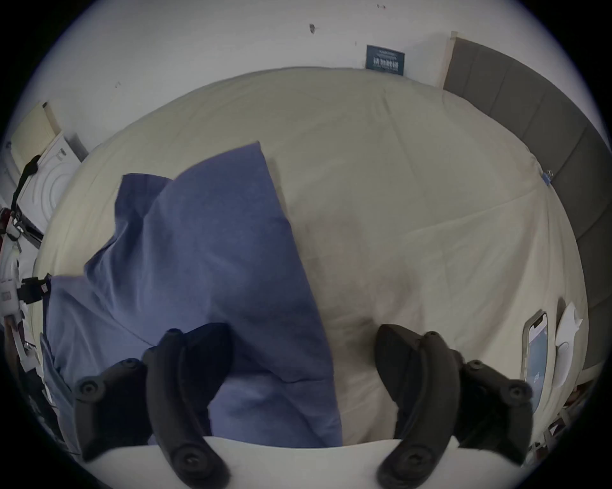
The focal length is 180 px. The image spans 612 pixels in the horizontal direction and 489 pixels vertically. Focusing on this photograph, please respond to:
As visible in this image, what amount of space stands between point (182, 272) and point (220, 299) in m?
0.040

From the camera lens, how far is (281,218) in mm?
121

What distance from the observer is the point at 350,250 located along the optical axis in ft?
0.376

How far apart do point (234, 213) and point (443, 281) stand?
6.15 inches

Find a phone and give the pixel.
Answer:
(536, 357)

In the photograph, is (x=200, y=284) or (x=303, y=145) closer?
(x=200, y=284)

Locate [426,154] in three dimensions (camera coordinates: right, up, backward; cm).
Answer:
(13.5, 10.2, -15.8)

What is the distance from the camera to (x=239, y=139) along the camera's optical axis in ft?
0.592

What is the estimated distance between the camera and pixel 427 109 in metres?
0.226

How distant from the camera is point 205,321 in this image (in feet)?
0.322

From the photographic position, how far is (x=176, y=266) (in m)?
0.112

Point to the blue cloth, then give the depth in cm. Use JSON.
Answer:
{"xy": [204, 248], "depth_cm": 11.5}

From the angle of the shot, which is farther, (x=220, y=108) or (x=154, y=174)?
(x=220, y=108)

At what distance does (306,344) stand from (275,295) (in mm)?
33

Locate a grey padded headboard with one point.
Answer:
[530, 109]

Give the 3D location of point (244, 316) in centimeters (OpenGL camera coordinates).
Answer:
(-3.7, -4.3, -9.8)

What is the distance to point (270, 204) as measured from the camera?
0.125m

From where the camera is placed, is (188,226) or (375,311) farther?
(188,226)

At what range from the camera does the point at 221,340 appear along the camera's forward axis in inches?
3.44

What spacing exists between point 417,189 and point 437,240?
0.050m
